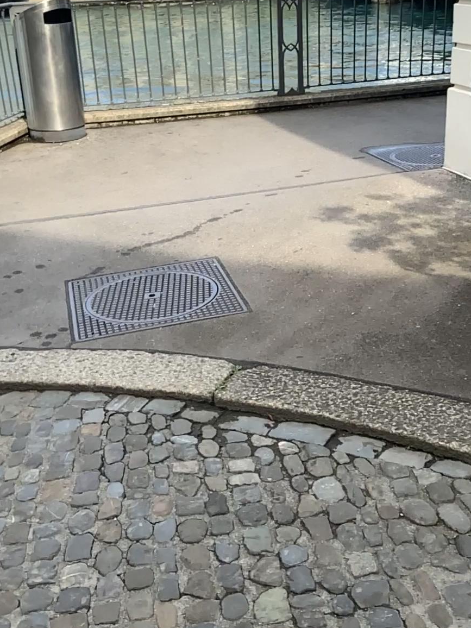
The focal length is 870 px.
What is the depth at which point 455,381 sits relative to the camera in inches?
129

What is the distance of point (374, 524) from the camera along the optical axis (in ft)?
8.43

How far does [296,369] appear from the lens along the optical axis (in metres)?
3.49

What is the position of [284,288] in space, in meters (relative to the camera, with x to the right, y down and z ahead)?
(0.24, -0.13, 4.26)

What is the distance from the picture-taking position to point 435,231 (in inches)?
192

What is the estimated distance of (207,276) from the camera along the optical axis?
4508 mm

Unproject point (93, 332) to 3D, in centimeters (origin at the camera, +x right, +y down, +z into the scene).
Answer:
(-65, 9, 401)

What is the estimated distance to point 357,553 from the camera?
2450 millimetres

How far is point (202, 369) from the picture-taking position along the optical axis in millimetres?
3586

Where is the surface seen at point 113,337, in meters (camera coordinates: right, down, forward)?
(-0.55, 0.10, 3.96)

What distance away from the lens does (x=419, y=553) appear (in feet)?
7.97

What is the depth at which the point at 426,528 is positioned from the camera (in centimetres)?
253
